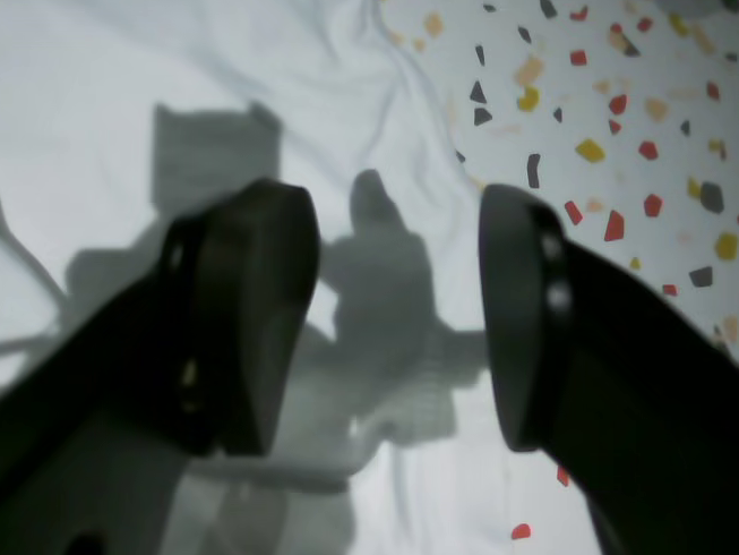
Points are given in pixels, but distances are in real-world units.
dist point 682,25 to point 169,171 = 0.239 m.
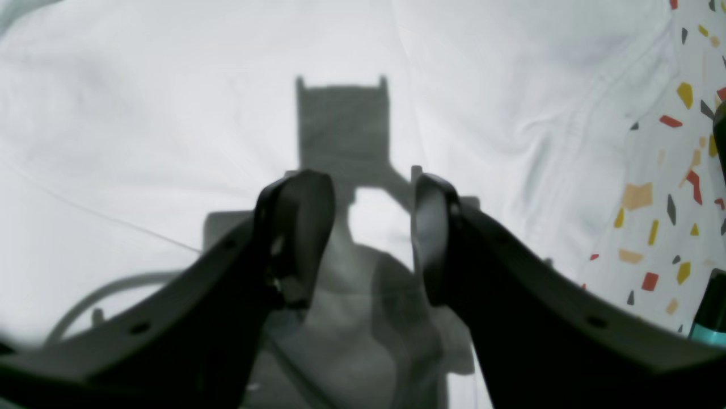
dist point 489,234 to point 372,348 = 0.099 m.
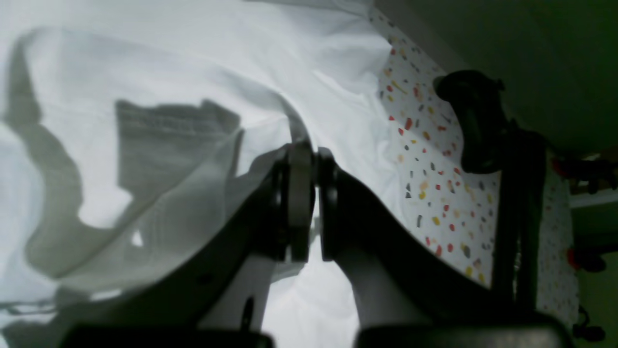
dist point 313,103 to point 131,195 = 0.158 m.
